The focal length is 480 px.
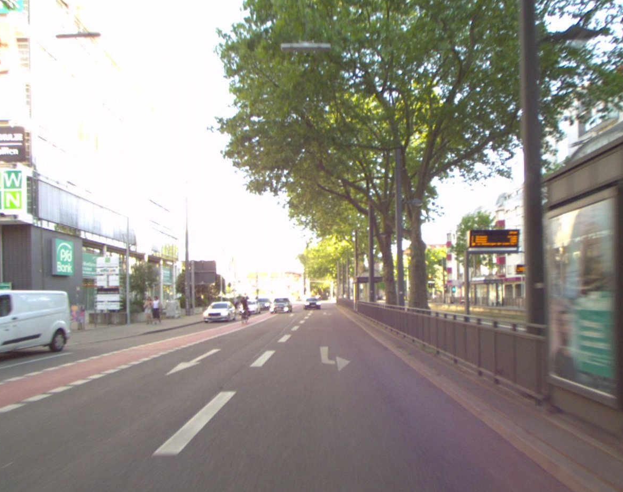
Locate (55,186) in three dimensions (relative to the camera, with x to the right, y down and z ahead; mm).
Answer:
(-18360, -4115, 35405)

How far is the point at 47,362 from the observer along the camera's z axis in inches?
536

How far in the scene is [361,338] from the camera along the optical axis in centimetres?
1763

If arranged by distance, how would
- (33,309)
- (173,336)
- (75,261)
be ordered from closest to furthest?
(33,309) → (173,336) → (75,261)

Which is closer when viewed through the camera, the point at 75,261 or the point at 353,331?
the point at 353,331

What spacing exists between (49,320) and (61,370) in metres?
3.61

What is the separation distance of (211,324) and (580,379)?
28832 mm

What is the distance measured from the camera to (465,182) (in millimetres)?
36095

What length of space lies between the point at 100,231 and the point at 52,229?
277 inches

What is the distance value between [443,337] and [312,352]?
514 centimetres

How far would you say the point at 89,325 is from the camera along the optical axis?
27987 mm

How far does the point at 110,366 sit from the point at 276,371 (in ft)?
15.5

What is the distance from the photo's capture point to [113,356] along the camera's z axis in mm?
14591

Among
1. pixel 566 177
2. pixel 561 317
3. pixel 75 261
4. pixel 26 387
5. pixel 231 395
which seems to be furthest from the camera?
pixel 75 261

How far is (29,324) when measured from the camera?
549 inches

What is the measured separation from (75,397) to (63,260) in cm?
3087

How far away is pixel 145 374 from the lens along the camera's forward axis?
427 inches

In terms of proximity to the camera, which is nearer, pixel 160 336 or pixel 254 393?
pixel 254 393

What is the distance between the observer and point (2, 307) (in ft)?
44.3

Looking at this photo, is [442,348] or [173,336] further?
[173,336]

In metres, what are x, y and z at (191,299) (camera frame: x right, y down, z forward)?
(-10.16, 4.57, 40.41)

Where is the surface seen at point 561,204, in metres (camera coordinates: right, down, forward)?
(2.56, -0.41, 5.01)

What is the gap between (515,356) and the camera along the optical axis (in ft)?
20.2
